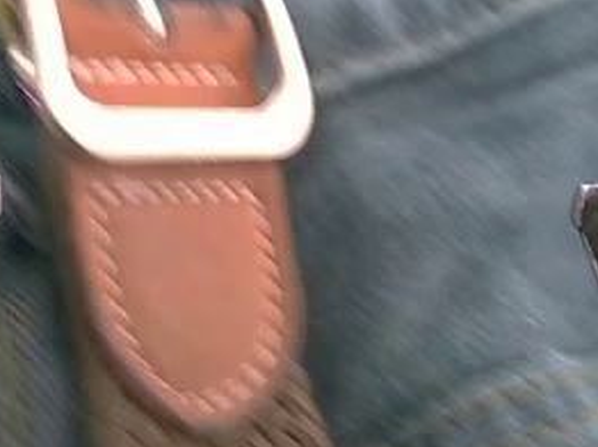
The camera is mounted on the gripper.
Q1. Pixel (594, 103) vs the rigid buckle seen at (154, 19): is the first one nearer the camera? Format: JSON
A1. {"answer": false}

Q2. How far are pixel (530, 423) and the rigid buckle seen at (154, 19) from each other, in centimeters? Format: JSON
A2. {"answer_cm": 7.9}

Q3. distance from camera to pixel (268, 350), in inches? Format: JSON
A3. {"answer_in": 4.8}

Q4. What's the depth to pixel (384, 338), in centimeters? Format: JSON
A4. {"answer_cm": 13.5}

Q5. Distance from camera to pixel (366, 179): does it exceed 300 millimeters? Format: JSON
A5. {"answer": false}

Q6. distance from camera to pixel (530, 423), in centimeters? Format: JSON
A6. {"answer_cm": 13.3}

